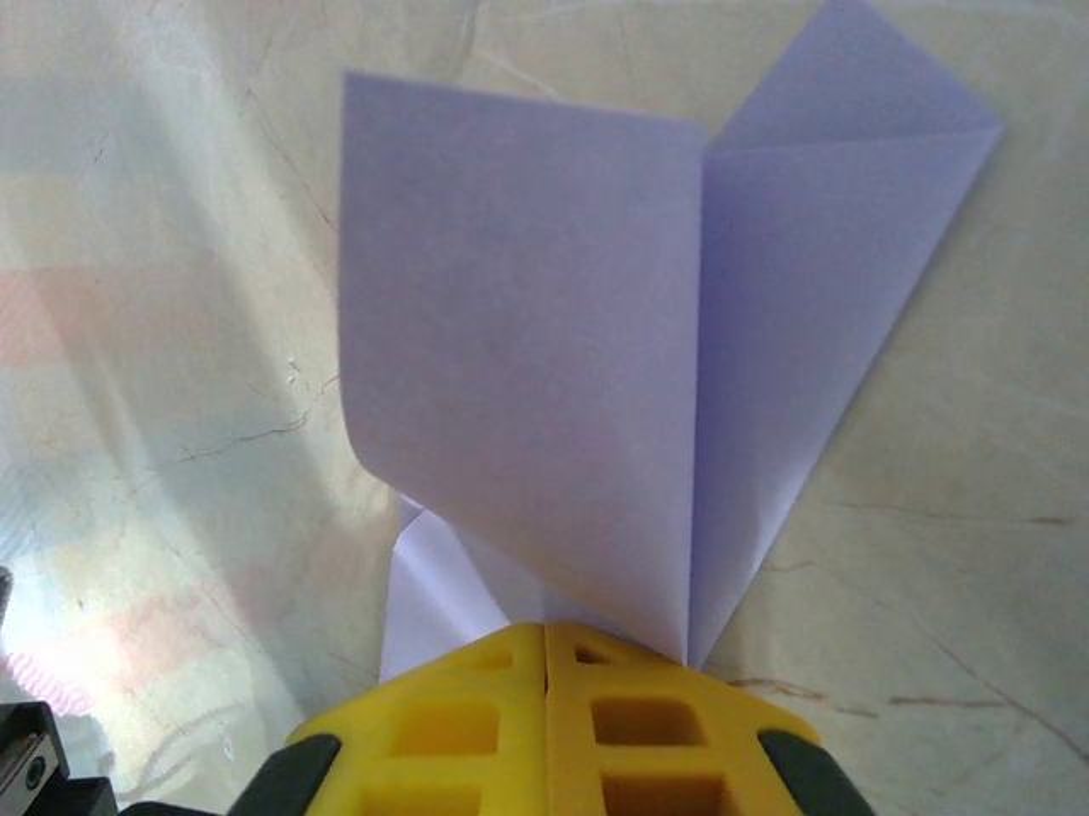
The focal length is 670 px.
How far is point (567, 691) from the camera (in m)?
0.071
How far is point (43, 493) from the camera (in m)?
0.285
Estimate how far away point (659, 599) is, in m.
0.080
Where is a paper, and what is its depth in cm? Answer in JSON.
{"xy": [535, 247], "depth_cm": 7.9}
